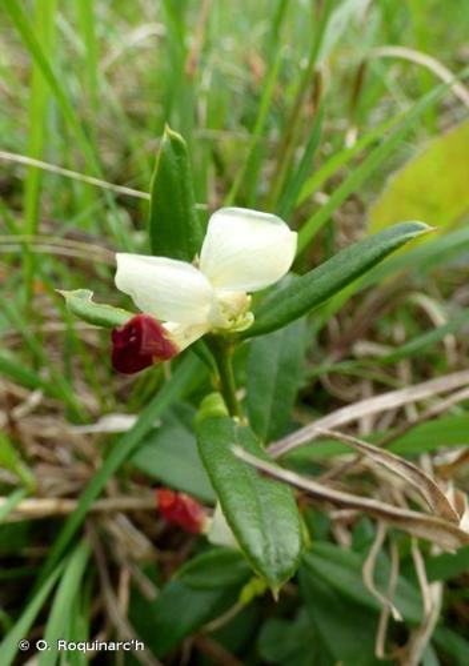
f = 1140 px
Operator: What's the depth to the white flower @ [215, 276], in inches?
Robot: ~4.4 in
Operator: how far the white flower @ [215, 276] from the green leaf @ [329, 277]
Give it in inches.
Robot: ~0.5 in
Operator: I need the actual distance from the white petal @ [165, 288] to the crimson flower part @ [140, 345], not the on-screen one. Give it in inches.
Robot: ~0.2 in
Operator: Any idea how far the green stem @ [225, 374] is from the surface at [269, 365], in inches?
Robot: ~0.9 in
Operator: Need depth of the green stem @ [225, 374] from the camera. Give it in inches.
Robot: ~5.0 in
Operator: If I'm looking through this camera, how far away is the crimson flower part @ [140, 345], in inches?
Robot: ~4.2 in
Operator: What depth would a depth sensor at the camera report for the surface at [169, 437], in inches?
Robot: ~6.1 in
